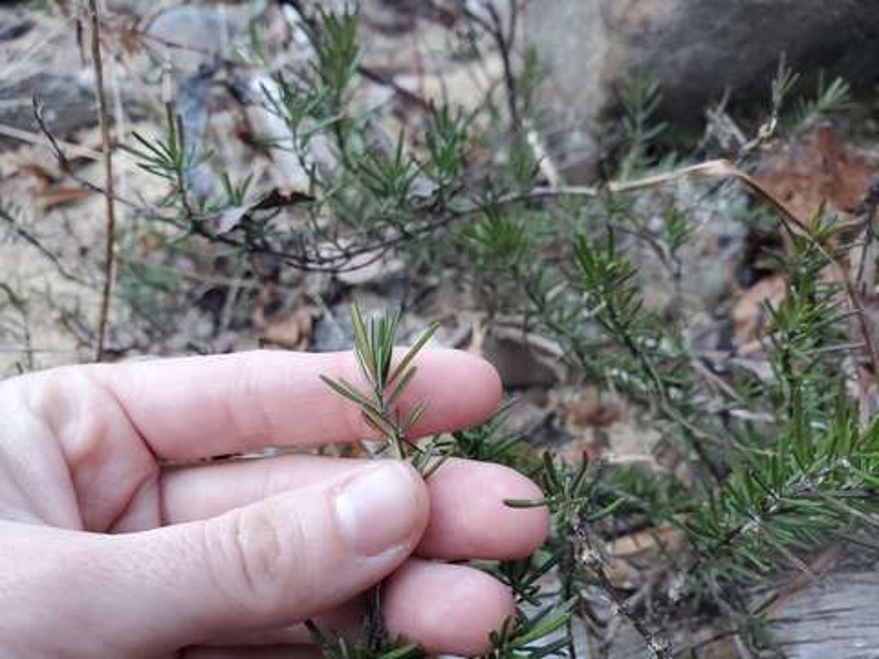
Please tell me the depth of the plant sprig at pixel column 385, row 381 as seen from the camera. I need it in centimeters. 26.8
